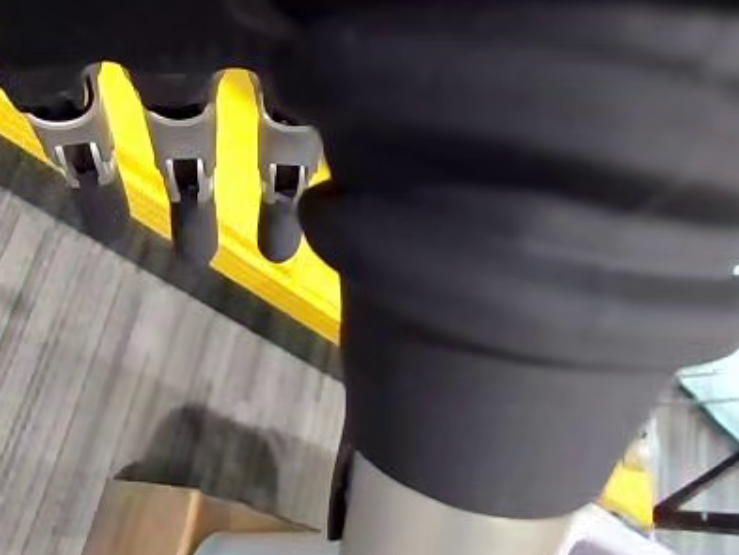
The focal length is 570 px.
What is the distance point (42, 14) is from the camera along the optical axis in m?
0.070

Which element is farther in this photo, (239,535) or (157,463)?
(157,463)

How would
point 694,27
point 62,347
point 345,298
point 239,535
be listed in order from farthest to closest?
point 62,347 → point 239,535 → point 345,298 → point 694,27

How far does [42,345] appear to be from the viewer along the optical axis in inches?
22.38

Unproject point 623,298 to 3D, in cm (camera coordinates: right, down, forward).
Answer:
(2.1, 0.2, 5.2)

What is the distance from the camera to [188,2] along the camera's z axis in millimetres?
64

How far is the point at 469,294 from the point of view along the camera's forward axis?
51 millimetres

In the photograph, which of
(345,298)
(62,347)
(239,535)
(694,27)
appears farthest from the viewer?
(62,347)

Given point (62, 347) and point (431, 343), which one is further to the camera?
point (62, 347)

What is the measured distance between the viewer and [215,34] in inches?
2.69

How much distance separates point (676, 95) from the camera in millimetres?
45

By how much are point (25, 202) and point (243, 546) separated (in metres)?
0.432

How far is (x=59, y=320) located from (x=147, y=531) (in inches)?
9.73

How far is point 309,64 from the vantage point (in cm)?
5.3

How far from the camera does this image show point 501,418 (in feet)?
0.184

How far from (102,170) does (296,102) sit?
0.102 meters

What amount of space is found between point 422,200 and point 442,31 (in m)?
0.013

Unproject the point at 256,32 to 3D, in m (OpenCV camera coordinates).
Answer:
(-0.012, -0.026, 0.062)

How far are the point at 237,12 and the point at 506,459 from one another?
0.054 meters

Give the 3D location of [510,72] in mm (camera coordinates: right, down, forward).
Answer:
(10, -15, 46)

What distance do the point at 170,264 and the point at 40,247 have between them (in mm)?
154

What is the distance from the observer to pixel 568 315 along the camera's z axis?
0.167 feet

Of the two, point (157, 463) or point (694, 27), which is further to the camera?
point (157, 463)
